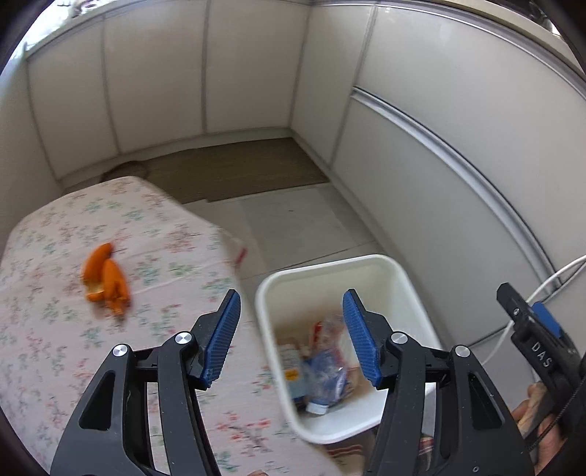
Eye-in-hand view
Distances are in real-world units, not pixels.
Q1. how far between pixel (x=121, y=323) and pixel (x=308, y=405)
A1. 12 in

Q2. Which of pixel (x=121, y=323) and pixel (x=308, y=405) is the camera farther from?
A2. Pixel (x=308, y=405)

Q3. what depth is pixel (x=375, y=271) at
A3. 14 in

